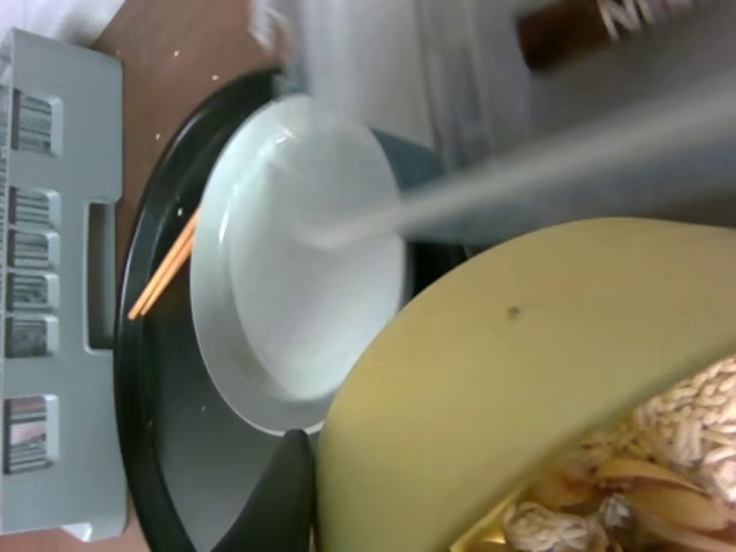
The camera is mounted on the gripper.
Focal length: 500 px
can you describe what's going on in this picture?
a yellow bowl with noodle-like food in it is up close to the camera, over a round black tray. on the tray there's a white dish and what look like wooden chopsticks, with a grey plastic basket off to the left. the top right is blurry, with some clear plastic and a brown label with white letters.
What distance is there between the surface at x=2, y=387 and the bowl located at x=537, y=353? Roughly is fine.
47 cm.
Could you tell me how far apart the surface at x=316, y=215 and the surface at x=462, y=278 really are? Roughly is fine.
21 cm.
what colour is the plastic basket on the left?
it's grey.
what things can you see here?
there's a yellow bowl with food in it, a white dish, a black tray, a pair of chopsticks and a grey plastic basket.
